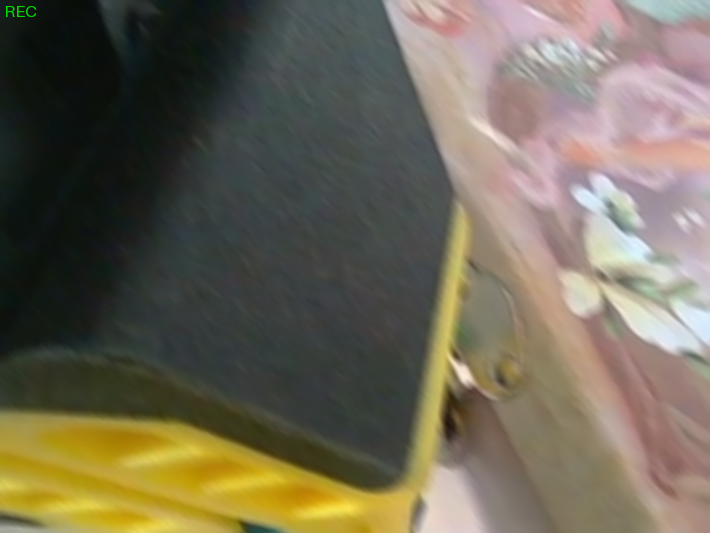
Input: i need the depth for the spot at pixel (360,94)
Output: 7.8 cm
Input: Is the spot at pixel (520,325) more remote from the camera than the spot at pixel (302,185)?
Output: yes
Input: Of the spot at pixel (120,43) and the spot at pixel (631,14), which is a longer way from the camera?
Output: the spot at pixel (631,14)
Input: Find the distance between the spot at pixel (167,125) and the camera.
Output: 6.1 cm
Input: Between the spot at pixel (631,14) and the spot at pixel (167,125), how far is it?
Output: 16.7 cm
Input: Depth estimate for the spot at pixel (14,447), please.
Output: 6.3 cm
